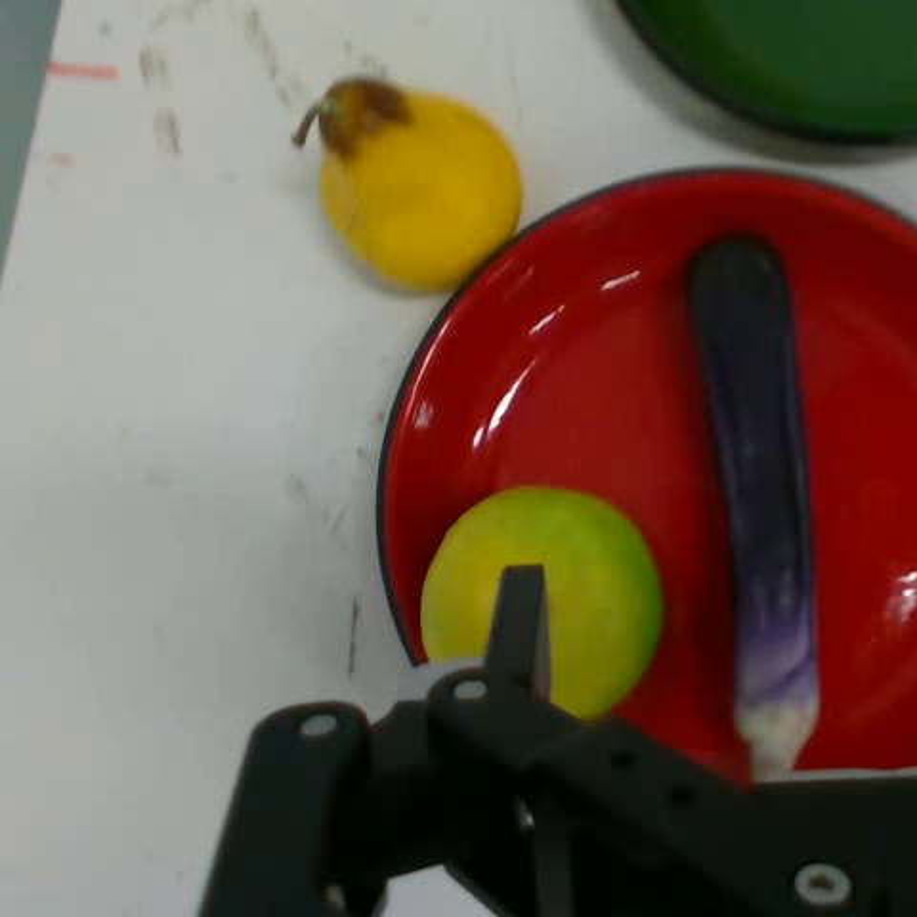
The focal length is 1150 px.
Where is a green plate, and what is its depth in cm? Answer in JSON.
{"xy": [854, 71], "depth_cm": 44.5}
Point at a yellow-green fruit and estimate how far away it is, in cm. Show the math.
Location: (417, 182)
Opposite edges: (327, 93), (487, 253)
Span in pixels = √((487 − 327)² + (253 − 93)²) = 226 px
Real span ≈ 7.7 cm
Depth = focal length × real span ÷ span in pixels = 1150 × 7.7 ÷ 226 = 39.2 cm
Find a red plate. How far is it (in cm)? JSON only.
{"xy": [554, 373], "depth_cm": 44.3}
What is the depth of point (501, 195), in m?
0.420
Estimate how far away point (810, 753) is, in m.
0.410
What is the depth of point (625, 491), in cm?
43.2
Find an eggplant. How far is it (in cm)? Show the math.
Location: (740, 310)
Opposite edges: (726, 510), (808, 500)
Span in pixels = √((808 − 726)² + (510 − 500)²) = 83 px
Real span ≈ 2.8 cm
Depth = focal length × real span ÷ span in pixels = 1150 × 2.8 ÷ 83 = 38.8 cm
